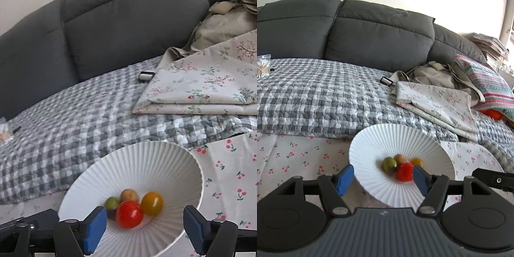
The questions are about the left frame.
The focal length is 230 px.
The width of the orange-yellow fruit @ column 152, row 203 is 0.03m.
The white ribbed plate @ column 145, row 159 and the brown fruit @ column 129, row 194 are 0.07m apart.
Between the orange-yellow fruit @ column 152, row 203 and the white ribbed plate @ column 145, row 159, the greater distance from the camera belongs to the white ribbed plate.
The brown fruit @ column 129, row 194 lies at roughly 0.31m from the camera.
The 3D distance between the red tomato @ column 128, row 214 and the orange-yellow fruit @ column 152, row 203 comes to 0.03m.
